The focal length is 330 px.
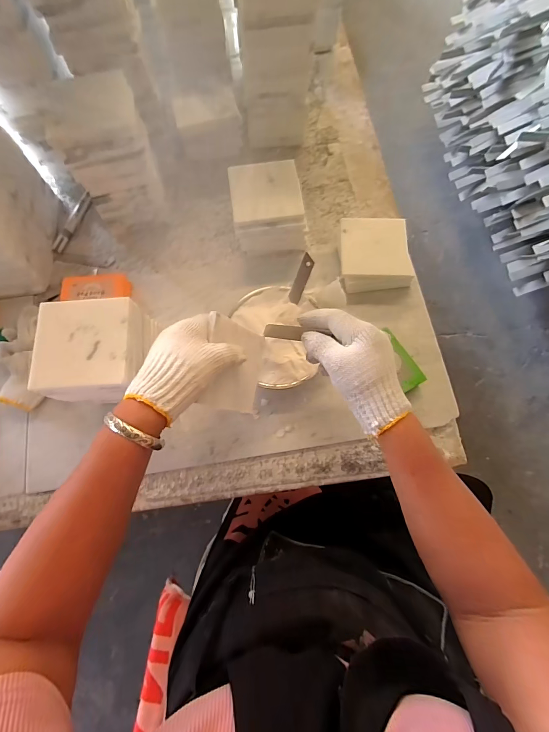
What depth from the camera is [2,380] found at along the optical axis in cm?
49.6

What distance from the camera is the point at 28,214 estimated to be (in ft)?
1.728

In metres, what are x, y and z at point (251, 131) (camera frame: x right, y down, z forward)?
(-0.041, -0.421, 0.595)

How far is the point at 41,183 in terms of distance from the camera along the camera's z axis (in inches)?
22.32

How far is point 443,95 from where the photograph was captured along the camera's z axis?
1496 mm

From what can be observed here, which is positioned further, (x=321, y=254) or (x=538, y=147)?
(x=538, y=147)

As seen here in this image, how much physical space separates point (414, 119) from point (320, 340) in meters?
2.618

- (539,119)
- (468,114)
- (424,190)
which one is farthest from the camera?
(424,190)

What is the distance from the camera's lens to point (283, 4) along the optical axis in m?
0.424

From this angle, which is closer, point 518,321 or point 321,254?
point 321,254

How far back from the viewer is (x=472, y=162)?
1425mm

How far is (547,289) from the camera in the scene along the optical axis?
4.765ft

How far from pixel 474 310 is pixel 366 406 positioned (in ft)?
4.671

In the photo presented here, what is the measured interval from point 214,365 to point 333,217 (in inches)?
15.80

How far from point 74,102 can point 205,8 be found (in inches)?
10.39

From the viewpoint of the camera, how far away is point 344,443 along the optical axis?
46.2 centimetres

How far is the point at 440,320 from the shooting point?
154.4 centimetres

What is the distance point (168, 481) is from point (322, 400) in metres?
0.243

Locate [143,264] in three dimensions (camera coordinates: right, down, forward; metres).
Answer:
(-0.220, -0.170, 0.557)

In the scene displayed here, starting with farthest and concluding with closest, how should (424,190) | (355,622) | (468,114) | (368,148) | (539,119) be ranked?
(424,190)
(468,114)
(539,119)
(368,148)
(355,622)

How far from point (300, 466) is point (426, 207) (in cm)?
174.4

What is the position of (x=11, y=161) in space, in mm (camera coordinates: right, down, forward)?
(-400, -312, 506)

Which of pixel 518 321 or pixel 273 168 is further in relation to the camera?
pixel 518 321
